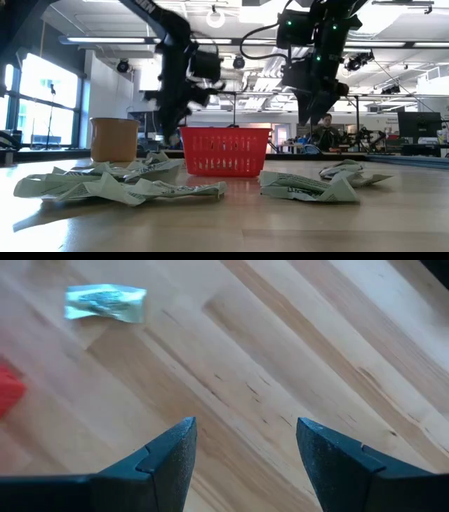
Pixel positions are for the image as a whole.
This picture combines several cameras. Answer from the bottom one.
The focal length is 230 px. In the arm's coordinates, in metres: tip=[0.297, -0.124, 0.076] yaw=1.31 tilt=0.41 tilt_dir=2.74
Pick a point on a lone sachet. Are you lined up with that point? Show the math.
Lone sachet: at (106, 302)
Spot straight below the gripper: (234, 412)
Offset right in the image ≈ -0.105 m
Offset up in the image ≈ 0.090 m
Image right, in the arm's axes = (cos(yaw), sin(yaw)) = (cos(1.31), sin(1.31)) = (0.258, 0.966)
Image up, in the arm's axes = (-sin(yaw), cos(yaw)) = (-0.966, 0.258)
Move = offset right · image right + offset up · image up = -0.105 · (0.258, 0.966) + 0.090 · (-0.966, 0.258) = (-0.114, -0.078) m
Target = tip + move = (0.297, -0.124) + (-0.114, -0.078) = (0.183, -0.202) m
Length of the move = √((-0.114)² + (-0.078)²) = 0.138 m
Lined up (within 0.02 m)? 0.138 ≥ 0.02, so no
